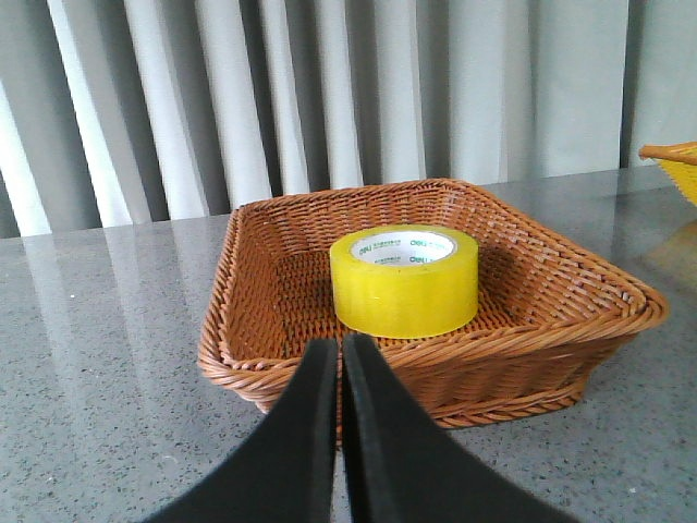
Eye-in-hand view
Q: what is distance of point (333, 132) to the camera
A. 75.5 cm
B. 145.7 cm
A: A
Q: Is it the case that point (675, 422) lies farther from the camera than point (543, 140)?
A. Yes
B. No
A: B
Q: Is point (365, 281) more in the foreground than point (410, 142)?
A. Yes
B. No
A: A
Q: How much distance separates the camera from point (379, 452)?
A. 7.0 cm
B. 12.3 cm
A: A
